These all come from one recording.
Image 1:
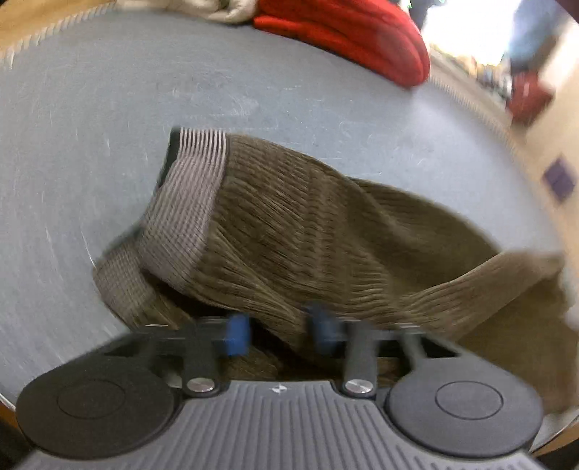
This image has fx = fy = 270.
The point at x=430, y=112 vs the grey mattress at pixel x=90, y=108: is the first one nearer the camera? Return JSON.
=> {"result": false}
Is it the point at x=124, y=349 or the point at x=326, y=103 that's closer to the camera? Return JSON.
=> {"result": "point at x=124, y=349"}
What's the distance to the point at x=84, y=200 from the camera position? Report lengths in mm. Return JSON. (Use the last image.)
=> {"result_mm": 195}
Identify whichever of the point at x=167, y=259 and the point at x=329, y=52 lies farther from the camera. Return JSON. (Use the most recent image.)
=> {"result": "point at x=329, y=52"}
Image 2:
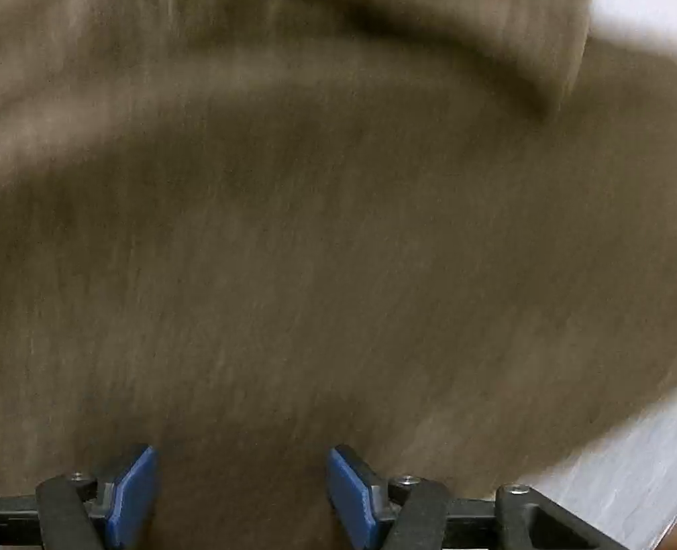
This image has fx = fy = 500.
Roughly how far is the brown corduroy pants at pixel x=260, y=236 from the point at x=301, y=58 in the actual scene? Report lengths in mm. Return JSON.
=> {"result_mm": 86}
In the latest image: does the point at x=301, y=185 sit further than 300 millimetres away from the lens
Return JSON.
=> {"result": false}
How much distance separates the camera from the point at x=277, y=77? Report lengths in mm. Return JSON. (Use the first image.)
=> {"result_mm": 428}
